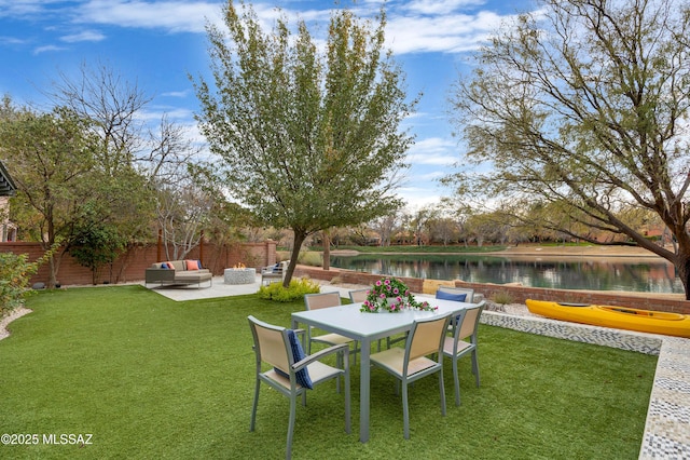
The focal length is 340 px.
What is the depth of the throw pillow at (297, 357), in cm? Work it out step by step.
Opposite edges: (289, 329), (302, 388)
Actual size ~ 38.8 cm
Size in the image = sqrt((302 - 289)**2 + (388 - 329)**2) = 60 px
Depth = focal length * actual size / size in the image = 340 * 38.8 / 60 = 219.9 cm
